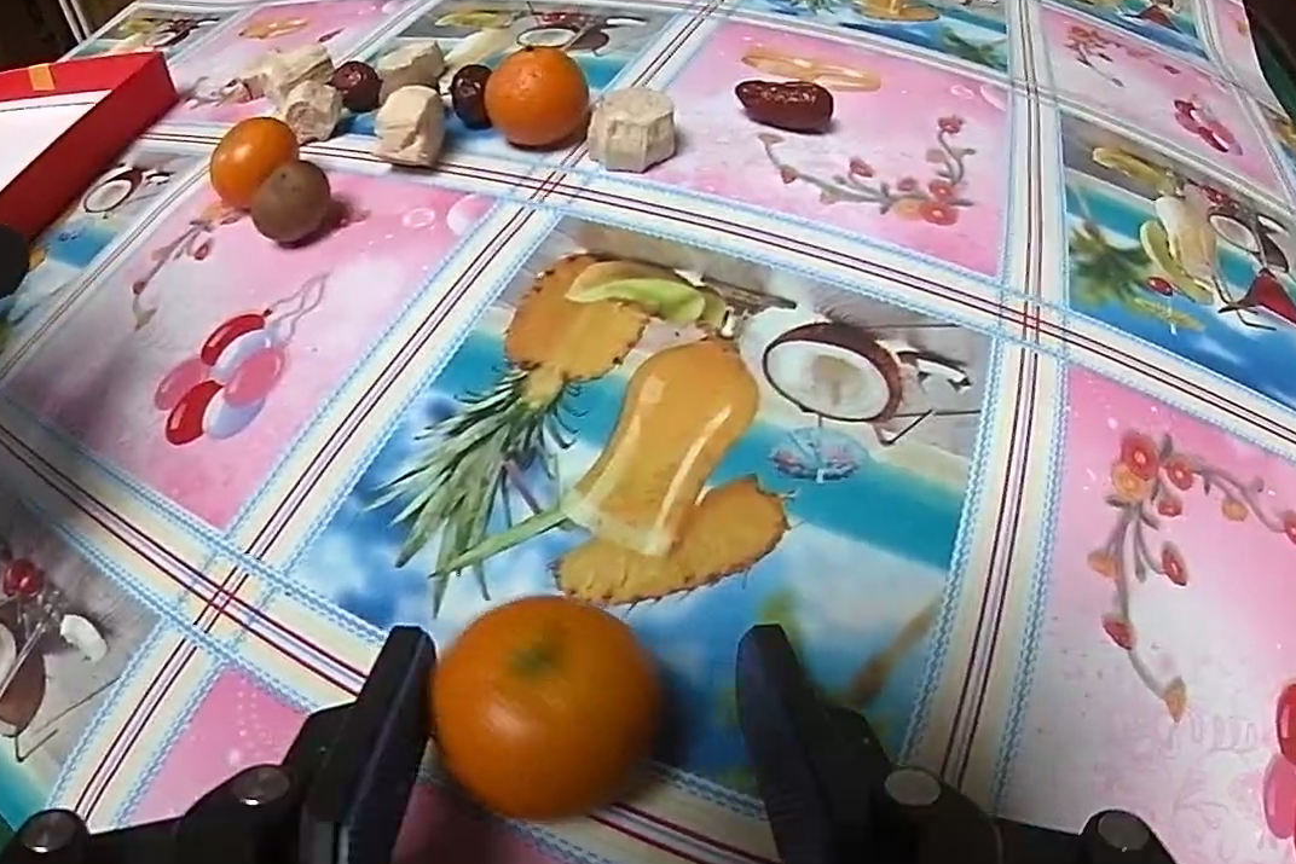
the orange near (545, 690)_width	3.2 cm.
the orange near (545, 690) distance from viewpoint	9.4 cm.
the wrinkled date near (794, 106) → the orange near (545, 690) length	19.9 cm.
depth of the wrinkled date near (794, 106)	21.2 cm.
